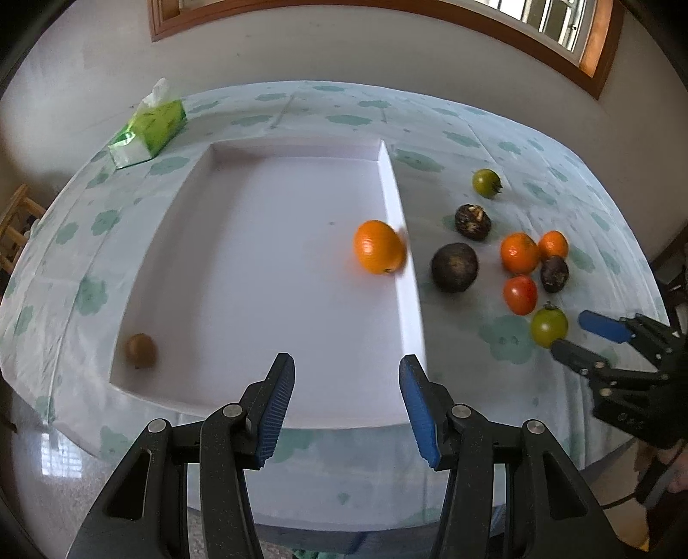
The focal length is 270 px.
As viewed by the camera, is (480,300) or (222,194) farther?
(222,194)

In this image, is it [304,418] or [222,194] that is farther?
[222,194]

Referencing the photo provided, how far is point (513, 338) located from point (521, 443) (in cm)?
15.6

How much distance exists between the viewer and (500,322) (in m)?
0.196

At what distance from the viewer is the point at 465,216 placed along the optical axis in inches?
9.05

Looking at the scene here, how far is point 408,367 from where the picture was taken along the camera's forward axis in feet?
0.337

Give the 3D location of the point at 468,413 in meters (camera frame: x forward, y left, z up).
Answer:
(0.073, -0.040, -0.040)

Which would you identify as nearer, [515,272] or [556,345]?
[556,345]

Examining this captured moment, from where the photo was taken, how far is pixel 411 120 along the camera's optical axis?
37.4cm

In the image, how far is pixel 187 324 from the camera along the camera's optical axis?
174mm

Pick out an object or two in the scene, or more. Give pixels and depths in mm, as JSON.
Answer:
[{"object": "small brown fruit", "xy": [141, 350], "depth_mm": 142}, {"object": "white tray", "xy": [409, 301], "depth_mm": 177}, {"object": "orange", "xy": [379, 246], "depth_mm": 182}, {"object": "green tissue pack", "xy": [149, 131], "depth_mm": 268}]

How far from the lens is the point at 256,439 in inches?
2.61

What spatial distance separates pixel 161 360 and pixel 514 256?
0.307 meters

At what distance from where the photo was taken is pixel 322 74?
597 mm

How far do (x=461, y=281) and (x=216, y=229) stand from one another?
8.50 inches

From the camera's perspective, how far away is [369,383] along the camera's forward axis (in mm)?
166

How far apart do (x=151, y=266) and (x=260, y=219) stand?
10.9cm

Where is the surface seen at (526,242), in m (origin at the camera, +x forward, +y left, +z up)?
(0.202, -0.170, 0.045)
